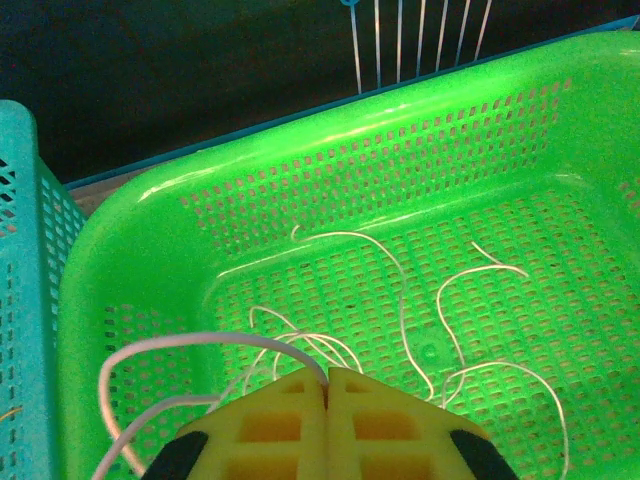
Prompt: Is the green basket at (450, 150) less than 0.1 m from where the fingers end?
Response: No

